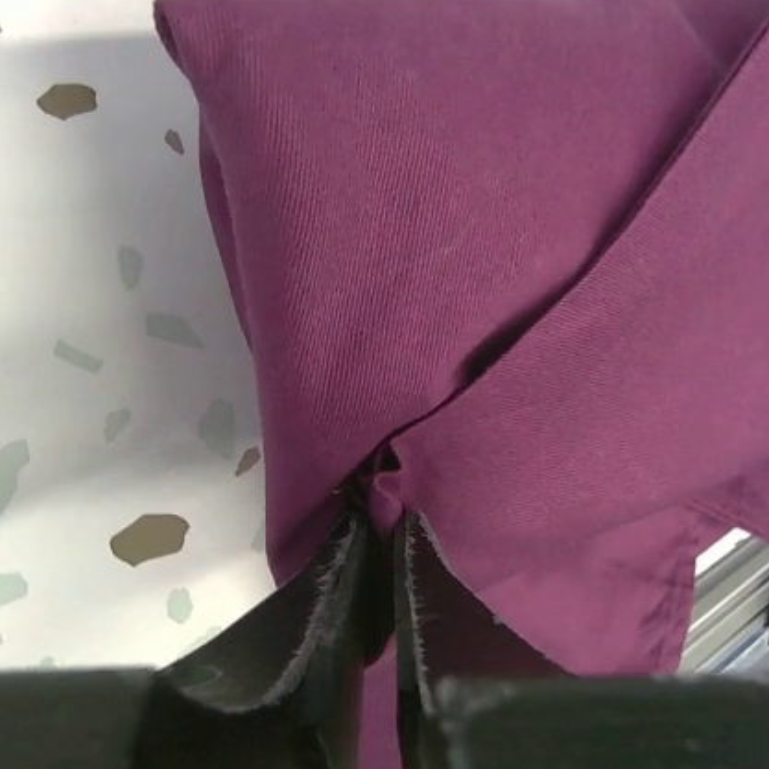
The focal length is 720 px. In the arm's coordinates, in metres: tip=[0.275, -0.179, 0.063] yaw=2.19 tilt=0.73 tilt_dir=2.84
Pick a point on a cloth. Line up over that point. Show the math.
Cloth: pixel (594, 257)
Going straight down, the gripper lands at: (271, 423)
Gap right in the picture ≈ 0.039 m
Gap up in the picture ≈ 0.052 m
Picture right, in the arm's axes = (cos(yaw), sin(yaw)) = (cos(2.19), sin(2.19)) = (-0.580, 0.814)
Picture up, in the arm's axes = (-sin(yaw), cos(yaw)) = (-0.814, -0.580)
Move = gap right · picture right + gap up · picture up = 0.039 · (-0.580, 0.814) + 0.052 · (-0.814, -0.580) = (-0.065, 0.002) m
New position = tip + move = (0.275, -0.179) + (-0.065, 0.002) = (0.210, -0.177) m
Distance to move = √((-0.065)² + 0.002²) = 0.065 m
Lined up before moving (within 0.02 m)? 0.065 ≥ 0.02, so no
